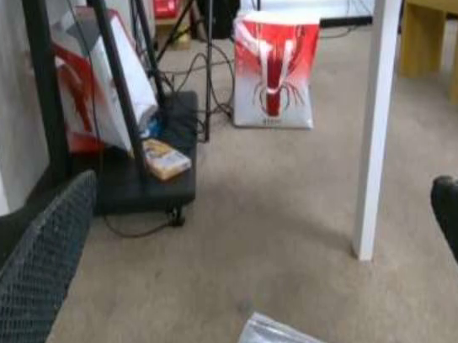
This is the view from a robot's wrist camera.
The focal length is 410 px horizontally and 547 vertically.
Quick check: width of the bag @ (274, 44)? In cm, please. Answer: It's about 26.6 cm across.
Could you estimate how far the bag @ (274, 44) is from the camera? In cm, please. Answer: Around 141.7 cm.
